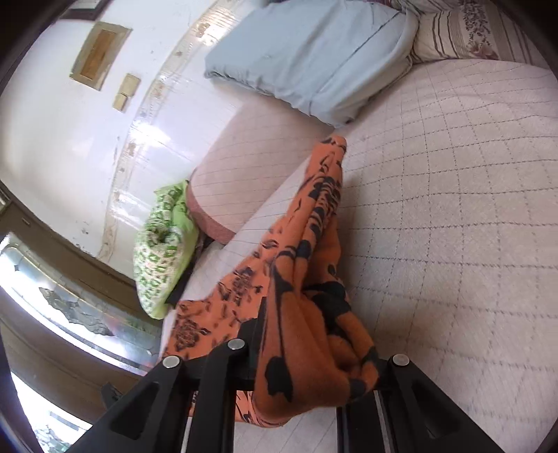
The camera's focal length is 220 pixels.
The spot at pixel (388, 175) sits 228 mm from the camera.
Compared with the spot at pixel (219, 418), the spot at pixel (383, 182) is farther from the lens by 189 mm.
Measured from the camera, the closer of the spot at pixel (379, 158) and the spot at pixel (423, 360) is the spot at pixel (423, 360).
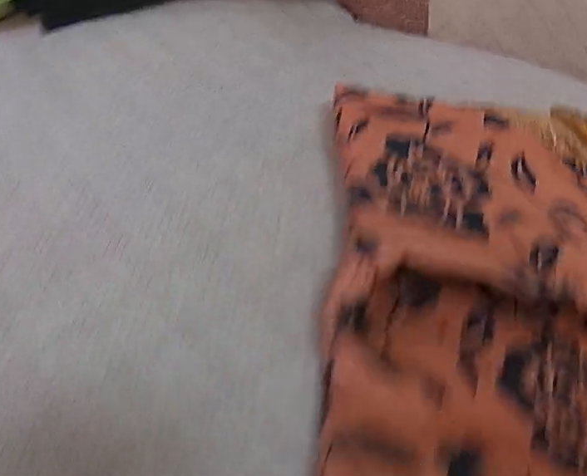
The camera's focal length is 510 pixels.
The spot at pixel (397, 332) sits 214 mm from the camera.
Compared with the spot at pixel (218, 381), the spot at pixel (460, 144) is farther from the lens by 103 mm.
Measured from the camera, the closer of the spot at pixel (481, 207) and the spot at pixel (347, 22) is the spot at pixel (481, 207).
